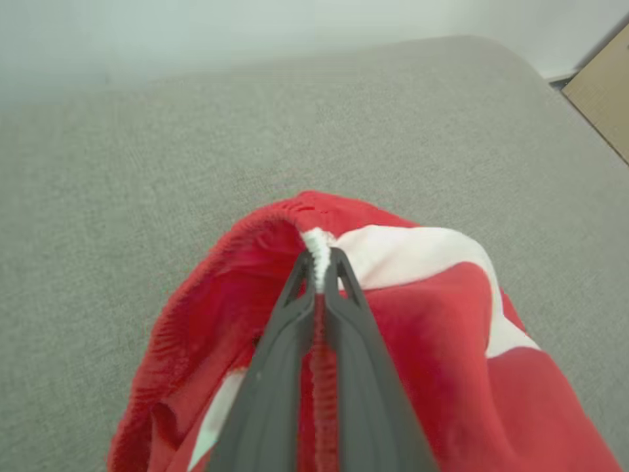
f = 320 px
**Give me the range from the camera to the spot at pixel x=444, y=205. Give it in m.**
0.242

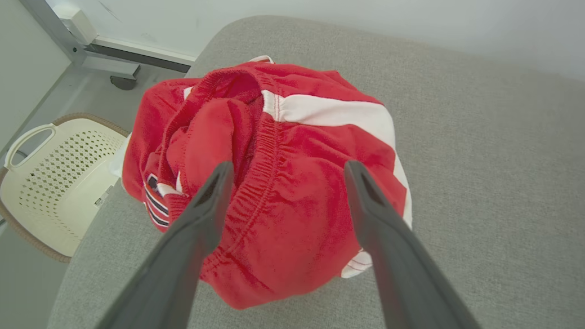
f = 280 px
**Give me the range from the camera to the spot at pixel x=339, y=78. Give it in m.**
0.270

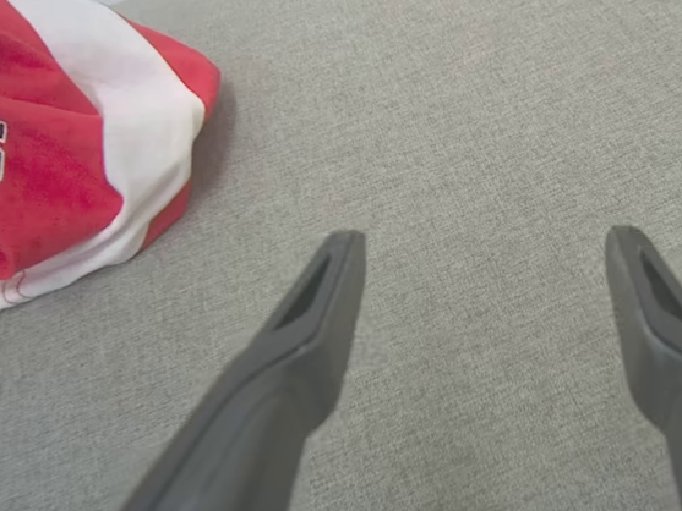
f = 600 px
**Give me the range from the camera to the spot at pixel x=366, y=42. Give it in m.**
0.298

